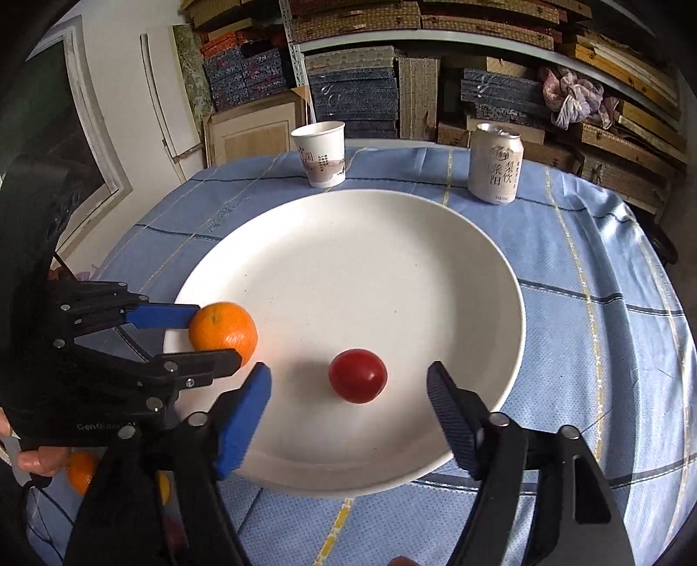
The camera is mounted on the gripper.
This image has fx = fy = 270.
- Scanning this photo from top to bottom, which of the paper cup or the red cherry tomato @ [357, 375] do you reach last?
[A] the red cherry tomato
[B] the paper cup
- A
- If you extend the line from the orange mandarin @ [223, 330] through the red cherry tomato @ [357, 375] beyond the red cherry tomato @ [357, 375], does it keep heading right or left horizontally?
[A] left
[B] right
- B
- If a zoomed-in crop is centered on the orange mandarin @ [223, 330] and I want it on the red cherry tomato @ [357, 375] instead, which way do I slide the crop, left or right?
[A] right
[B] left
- A
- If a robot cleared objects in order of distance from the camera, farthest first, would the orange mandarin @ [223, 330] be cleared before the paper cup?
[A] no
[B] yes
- A
